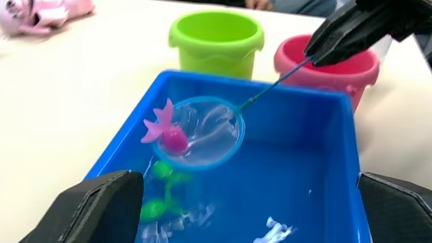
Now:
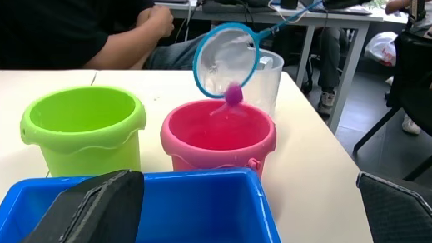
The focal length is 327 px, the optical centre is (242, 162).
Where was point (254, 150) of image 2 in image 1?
[353, 78]
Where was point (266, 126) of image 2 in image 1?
[370, 61]
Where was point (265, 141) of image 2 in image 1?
[365, 74]
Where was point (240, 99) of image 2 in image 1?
hidden
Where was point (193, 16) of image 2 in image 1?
out of view
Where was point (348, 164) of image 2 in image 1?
out of view
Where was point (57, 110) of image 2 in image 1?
[196, 26]
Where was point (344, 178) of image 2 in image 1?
out of view
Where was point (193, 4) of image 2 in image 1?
out of view
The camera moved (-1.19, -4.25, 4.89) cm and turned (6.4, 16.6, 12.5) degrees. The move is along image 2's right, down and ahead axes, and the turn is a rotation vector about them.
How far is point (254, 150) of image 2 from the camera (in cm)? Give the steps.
Same point in image 1: (353, 78)
Lens distortion: small
Corrected for the turn = (353, 78) rotated by (-6.4, -16.6, -12.5) degrees = (238, 108)
Shift in y = 108 - 150 = -42 px
Pixels from centre = 108 - 162 = -54 px
Depth = (focal length * move down - pixels from centre * move ahead) / shift = (327 * (-4.25) - (-54) * 4.89) / (-42) = (-1389.75 - (-264.06)) / (-42) = -1125.69 / (-42) = 26.8 cm
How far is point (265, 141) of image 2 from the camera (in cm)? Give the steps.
Same point in image 1: (365, 74)
Lens distortion: small
Corrected for the turn = (365, 74) rotated by (-6.4, -16.6, -12.5) degrees = (248, 103)
Shift in y = 103 - 141 = -38 px
Pixels from centre = 103 - 162 = -59 px
Depth = (focal length * move down - pixels from centre * move ahead) / shift = (327 * (-4.25) - (-59) * 4.89) / (-38) = (-1389.75 - (-288.51)) / (-38) = -1101.24 / (-38) = 29.0 cm
